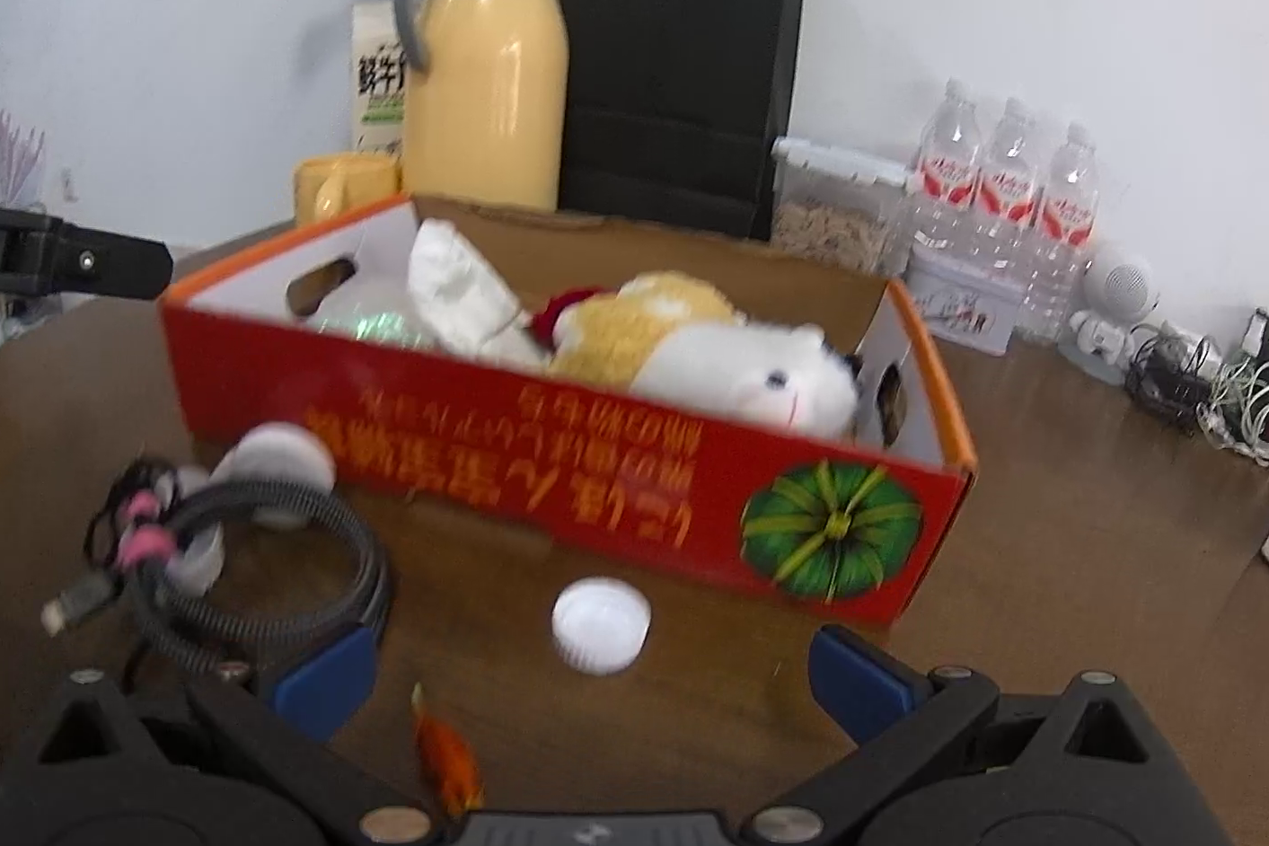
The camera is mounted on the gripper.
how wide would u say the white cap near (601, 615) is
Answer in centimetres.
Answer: 3.0 cm
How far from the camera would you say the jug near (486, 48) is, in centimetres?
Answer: 43.6 cm
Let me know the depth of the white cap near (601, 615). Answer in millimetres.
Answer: 207 mm
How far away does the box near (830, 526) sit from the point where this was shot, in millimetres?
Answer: 206 mm
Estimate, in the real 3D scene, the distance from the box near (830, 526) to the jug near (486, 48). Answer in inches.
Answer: 17.5 in
